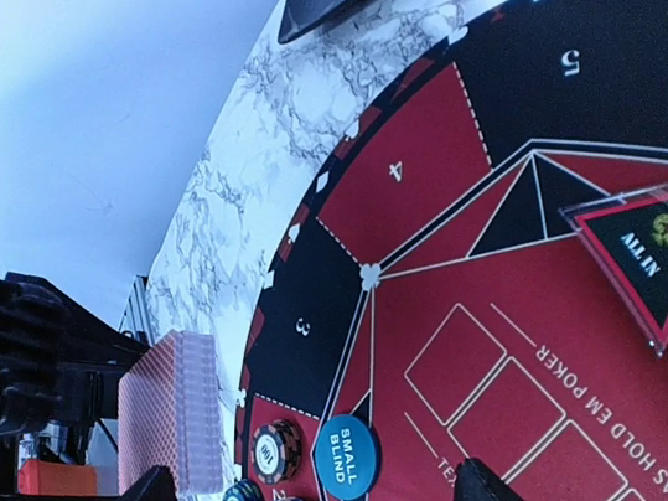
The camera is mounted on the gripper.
Printing this photo line by line beginning at the top, would the triangular marker @ (646, 237) start printing earlier than the blue SMALL BLIND marker @ (345, 452)?
yes

If some code reports x(the triangular marker @ (646, 237)) > x(the blue SMALL BLIND marker @ (345, 452)) for this photo, which way across the image, left or right, does its x-axis run?
right

Suppose someone mistakenly exchanged the positions of the blue SMALL BLIND marker @ (345, 452) and the triangular marker @ (646, 237). Would the blue SMALL BLIND marker @ (345, 452) end up on the right or left of the triangular marker @ (646, 237) from this camera's view?
right

